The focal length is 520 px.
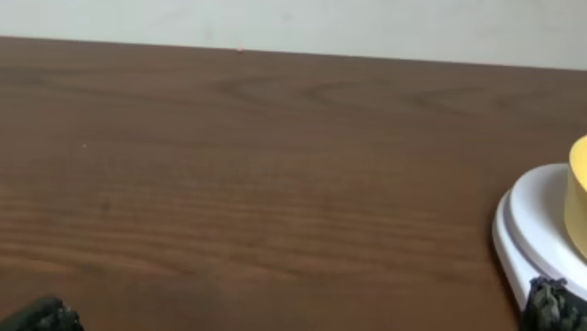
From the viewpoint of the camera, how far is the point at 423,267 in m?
0.338

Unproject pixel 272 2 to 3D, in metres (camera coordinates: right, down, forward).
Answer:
(-0.023, -0.182, 0.575)

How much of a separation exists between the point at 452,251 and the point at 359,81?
0.855ft

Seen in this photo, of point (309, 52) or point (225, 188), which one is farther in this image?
point (309, 52)

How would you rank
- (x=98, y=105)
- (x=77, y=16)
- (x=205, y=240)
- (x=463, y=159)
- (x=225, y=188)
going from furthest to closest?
1. (x=77, y=16)
2. (x=98, y=105)
3. (x=463, y=159)
4. (x=225, y=188)
5. (x=205, y=240)

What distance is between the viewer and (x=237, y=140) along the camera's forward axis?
445 millimetres

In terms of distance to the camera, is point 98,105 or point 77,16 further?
point 77,16

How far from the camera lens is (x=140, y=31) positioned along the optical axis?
590 millimetres

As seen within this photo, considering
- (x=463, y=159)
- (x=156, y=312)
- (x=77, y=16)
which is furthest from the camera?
(x=77, y=16)

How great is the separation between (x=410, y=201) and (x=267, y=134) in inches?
5.46

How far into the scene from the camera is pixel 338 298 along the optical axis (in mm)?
311

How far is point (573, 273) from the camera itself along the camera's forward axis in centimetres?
28.9

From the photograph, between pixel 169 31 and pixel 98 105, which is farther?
pixel 169 31

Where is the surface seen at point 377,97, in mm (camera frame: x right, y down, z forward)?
(86, -70, 532)

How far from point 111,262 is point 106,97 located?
21.9 cm

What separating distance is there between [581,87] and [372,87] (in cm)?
25.7

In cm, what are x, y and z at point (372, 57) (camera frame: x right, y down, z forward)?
(9.4, -12.9, 61.4)

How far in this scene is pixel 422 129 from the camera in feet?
1.592

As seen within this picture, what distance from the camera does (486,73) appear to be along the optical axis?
0.606m

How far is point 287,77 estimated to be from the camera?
55.6 centimetres

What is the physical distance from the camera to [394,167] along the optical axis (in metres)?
0.428

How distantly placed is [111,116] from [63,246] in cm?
16.4
